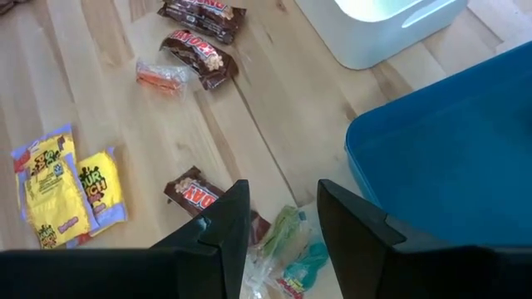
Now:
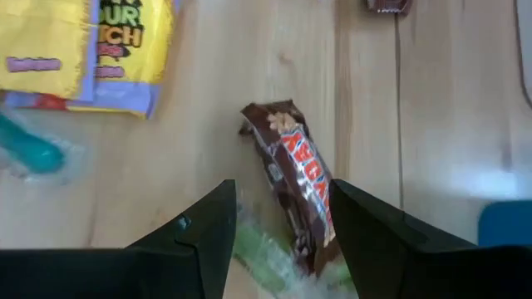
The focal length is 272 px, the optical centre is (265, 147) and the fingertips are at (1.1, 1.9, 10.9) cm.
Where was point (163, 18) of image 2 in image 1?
[111, 167]
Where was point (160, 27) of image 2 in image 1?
[112, 172]
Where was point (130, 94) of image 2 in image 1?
[113, 213]
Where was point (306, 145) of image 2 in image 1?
[199, 190]
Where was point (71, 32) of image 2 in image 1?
[75, 201]
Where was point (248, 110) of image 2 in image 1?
[166, 188]
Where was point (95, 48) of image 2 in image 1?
[88, 201]
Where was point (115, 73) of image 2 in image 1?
[102, 207]
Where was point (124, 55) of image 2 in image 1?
[101, 196]
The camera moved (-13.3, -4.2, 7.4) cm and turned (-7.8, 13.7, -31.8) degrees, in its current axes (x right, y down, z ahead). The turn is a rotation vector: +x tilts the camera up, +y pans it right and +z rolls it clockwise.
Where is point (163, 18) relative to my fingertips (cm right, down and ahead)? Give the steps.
Match in image 1: (111, 167)
Lens distortion: small
Without the rotation = (111, 167) rotated by (7.8, -13.7, 31.8) degrees = (35, 9)
Shift in x = 35 - 163 = -128 px
Pixels from centre = 35 - 265 = -230 px
Depth = (focal length · move right - pixels from centre · move ahead) / shift = (272 · (-13.3) - (-230) · 7.4) / (-128) = (-3617.6 - (-1702)) / (-128) = -1915.6 / (-128) = 15.0 cm
Right of the camera = (x - centre x) · depth / focal length = (163 - 265) · 15.0 / 272 = -5.6 cm
Down from the camera = (y - centre y) · depth / focal length = (18 - 147) · 15.0 / 272 = -7.1 cm
Offset = (right, down, depth) - fingertips = (-5.6, -7.1, 15.0) - (1.1, 1.9, 10.9) = (-6.7, -9.0, 4.1) cm
Between the fingers? no
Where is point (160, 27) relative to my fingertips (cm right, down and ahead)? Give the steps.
Match in image 1: (112, 172)
Lens distortion: small
Without the rotation = (112, 172) rotated by (7.8, -13.7, 31.8) degrees = (34, 15)
Shift in x = 34 - 160 = -126 px
Pixels from centre = 34 - 265 = -231 px
Depth = (focal length · move right - pixels from centre · move ahead) / shift = (272 · (-13.3) - (-231) · 7.4) / (-126) = (-3617.6 - (-1709.4)) / (-126) = -1908.2 / (-126) = 15.1 cm
Right of the camera = (x - centre x) · depth / focal length = (160 - 265) · 15.1 / 272 = -5.8 cm
Down from the camera = (y - centre y) · depth / focal length = (27 - 147) · 15.1 / 272 = -6.7 cm
Offset = (right, down, depth) - fingertips = (-5.8, -6.7, 15.1) - (1.1, 1.9, 10.9) = (-6.9, -8.6, 4.2) cm
Between the fingers? no
